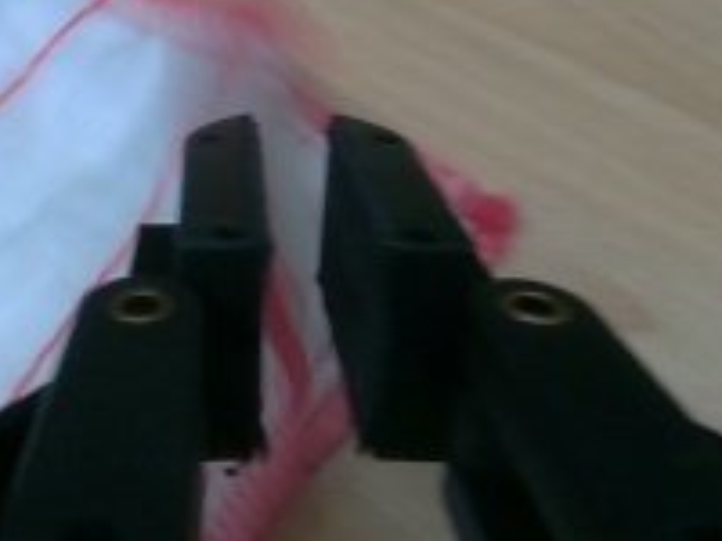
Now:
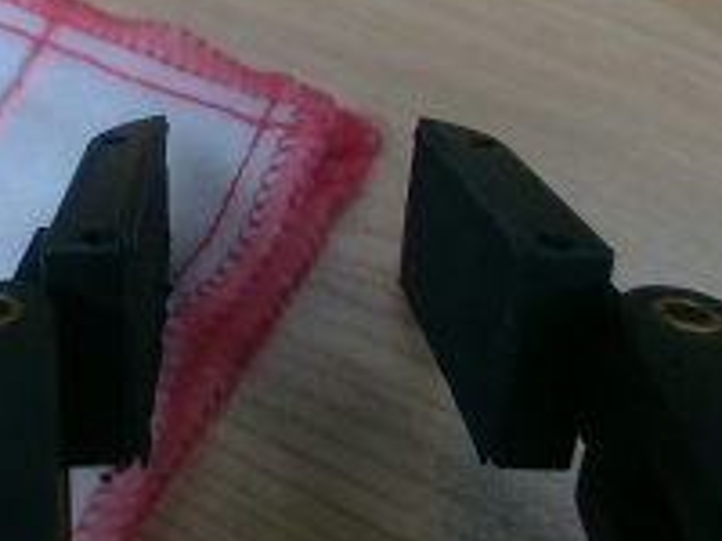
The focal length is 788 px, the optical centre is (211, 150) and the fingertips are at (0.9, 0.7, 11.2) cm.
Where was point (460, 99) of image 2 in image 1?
[582, 202]
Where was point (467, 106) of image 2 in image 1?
[587, 209]
